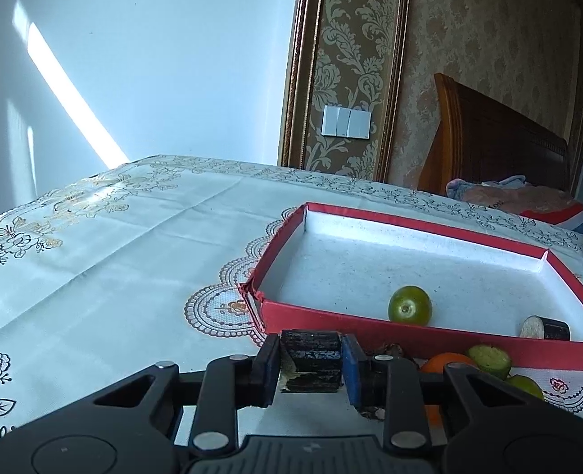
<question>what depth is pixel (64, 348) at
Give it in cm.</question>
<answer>18 cm</answer>
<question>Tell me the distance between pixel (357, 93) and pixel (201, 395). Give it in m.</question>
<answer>1.04 m</answer>
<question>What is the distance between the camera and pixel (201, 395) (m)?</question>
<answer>0.08 m</answer>
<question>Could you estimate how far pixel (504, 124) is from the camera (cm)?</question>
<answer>134 cm</answer>
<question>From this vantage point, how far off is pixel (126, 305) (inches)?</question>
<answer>9 in</answer>
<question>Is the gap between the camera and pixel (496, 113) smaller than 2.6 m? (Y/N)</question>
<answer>Y</answer>
